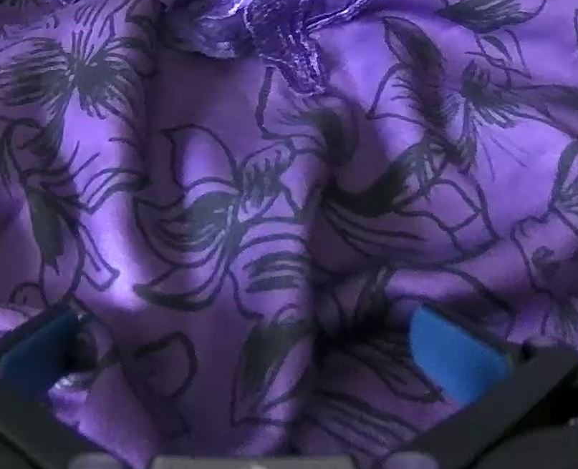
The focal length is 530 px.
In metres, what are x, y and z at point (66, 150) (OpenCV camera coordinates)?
(-0.082, -0.030, 0.183)

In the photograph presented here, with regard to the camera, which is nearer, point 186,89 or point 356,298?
point 356,298

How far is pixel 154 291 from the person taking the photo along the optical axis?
168mm

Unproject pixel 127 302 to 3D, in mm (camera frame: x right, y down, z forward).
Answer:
(-51, 22, 165)

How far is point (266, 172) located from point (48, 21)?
0.120 metres

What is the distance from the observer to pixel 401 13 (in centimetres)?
23.6

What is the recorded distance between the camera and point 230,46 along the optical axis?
8.51 inches

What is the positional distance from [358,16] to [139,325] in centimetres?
16.8

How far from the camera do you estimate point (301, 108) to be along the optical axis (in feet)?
0.684

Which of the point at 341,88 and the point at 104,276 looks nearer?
the point at 104,276

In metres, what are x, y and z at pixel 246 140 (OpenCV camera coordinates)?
(-0.016, -0.036, 0.200)

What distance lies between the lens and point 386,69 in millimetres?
216

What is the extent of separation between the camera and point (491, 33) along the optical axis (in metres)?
0.242

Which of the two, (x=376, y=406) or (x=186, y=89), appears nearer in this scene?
(x=376, y=406)

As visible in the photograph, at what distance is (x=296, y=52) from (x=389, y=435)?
15.9cm

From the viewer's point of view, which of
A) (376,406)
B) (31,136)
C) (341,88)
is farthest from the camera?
(341,88)

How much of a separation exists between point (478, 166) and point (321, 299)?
86mm

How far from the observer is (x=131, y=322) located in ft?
0.534

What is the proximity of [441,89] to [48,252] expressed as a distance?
6.82 inches

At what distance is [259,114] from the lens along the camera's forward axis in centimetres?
20.5

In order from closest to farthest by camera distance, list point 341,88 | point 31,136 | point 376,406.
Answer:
point 376,406, point 31,136, point 341,88

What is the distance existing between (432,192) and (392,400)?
79 millimetres

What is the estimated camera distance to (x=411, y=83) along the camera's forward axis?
217 mm
